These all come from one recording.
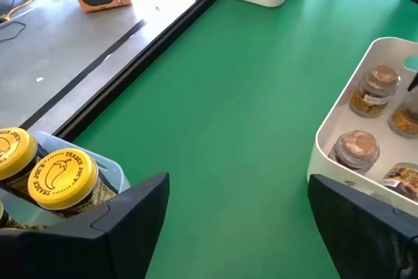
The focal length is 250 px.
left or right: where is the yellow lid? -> Left.
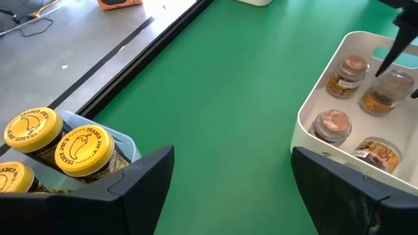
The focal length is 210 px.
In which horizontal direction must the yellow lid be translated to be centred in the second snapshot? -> Right.
